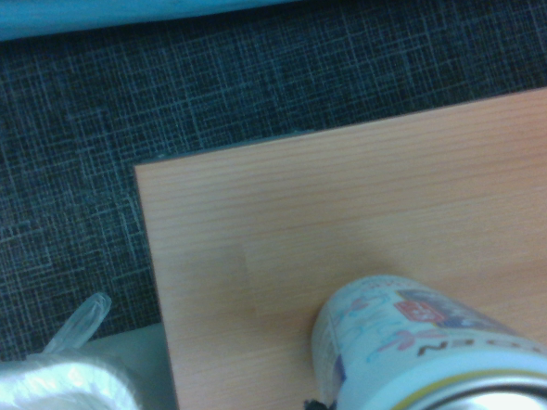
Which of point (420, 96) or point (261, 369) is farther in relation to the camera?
point (420, 96)

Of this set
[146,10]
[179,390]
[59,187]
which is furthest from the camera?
[59,187]

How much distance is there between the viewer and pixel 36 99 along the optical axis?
0.699 m

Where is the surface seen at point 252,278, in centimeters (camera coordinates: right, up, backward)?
(-0.8, -3.0, -22.5)

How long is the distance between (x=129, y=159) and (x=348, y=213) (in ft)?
1.712

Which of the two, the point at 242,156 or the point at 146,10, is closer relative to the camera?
the point at 242,156

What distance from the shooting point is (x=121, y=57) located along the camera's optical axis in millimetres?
705

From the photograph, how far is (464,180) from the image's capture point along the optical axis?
23.0cm

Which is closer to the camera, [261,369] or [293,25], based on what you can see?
[261,369]

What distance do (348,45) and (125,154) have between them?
31.1 cm

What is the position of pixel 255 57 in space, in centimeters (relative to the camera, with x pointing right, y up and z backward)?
(-2.3, 18.6, -71.1)

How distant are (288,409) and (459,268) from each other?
8.9 centimetres

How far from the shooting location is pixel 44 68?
701 millimetres

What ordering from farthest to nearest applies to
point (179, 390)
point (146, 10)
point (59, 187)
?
point (59, 187) > point (146, 10) > point (179, 390)

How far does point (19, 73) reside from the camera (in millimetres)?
699

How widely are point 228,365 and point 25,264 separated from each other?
21.47 inches

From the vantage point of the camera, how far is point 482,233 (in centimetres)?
23.0

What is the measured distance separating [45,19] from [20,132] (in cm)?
24.1

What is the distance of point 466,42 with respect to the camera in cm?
71.9

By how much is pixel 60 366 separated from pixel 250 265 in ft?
0.480

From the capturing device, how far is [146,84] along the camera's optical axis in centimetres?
70.5

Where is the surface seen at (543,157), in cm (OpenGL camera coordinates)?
(11.1, 2.0, -23.2)

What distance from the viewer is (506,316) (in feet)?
0.753
